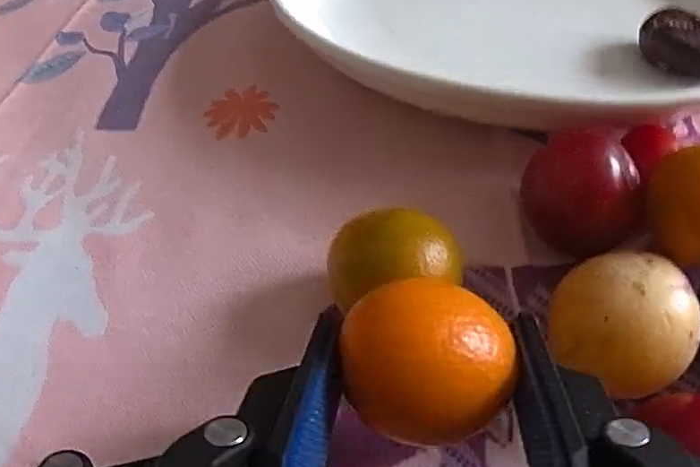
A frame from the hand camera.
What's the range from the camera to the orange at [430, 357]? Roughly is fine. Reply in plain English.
The camera sees the orange at [430, 357] at a depth of 10 cm.

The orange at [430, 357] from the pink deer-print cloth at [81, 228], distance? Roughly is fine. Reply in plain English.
The distance separating the orange at [430, 357] and the pink deer-print cloth at [81, 228] is roughly 16 cm.

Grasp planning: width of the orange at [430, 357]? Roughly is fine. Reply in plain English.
Edge to edge, the orange at [430, 357] spans 3 cm.

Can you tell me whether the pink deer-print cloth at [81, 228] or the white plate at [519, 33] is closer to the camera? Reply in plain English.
From the camera's viewpoint, the closer of the pink deer-print cloth at [81, 228] and the white plate at [519, 33] is the pink deer-print cloth.

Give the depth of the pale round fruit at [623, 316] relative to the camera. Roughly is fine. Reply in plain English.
The depth of the pale round fruit at [623, 316] is 13 cm.

